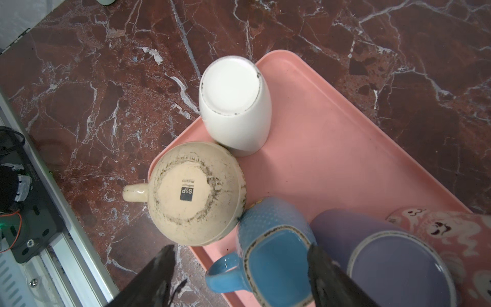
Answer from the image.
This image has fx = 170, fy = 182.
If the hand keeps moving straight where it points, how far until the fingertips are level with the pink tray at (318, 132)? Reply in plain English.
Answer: Measured along the approach axis, the fingertips are short of the pink tray at (318, 132) by 16.0cm.
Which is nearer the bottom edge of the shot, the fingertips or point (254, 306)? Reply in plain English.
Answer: Point (254, 306) is closer to the bottom edge than the fingertips.
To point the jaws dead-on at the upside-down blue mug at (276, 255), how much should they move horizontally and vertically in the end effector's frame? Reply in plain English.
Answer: Aligning the claw with the upside-down blue mug at (276, 255) in the gripper's own frame takes 2.5cm to the right and 2.5cm down.
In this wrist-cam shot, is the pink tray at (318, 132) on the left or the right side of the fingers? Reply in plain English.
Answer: Relative to the gripper, the pink tray at (318, 132) is on the right.
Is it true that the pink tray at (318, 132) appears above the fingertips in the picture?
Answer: Yes.
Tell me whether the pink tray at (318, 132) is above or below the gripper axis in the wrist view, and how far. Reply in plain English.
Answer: In the gripper frame, the vertical correction needed to align with the pink tray at (318, 132) is 0.8cm up.
